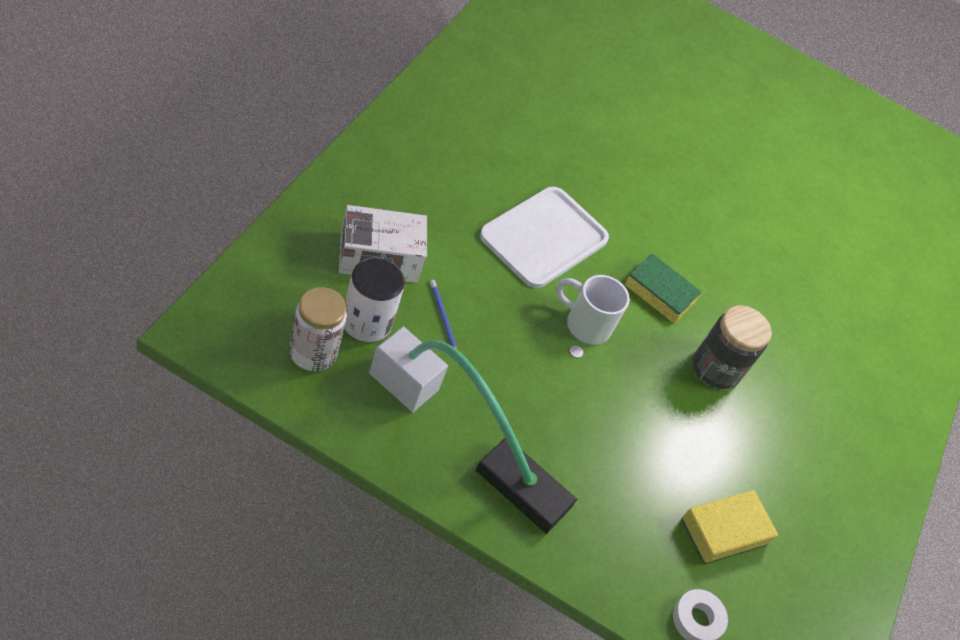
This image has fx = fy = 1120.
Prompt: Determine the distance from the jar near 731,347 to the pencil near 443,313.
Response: about 42 cm

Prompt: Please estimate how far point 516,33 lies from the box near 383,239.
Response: about 65 cm

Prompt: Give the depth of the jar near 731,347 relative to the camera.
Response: about 163 cm

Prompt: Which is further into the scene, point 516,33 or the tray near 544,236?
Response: point 516,33

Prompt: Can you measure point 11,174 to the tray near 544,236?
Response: about 133 cm

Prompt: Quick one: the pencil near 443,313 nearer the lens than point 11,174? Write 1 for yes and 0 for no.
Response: 1

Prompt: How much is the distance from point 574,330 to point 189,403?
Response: about 93 cm

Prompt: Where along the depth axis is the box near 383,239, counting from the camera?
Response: about 164 cm

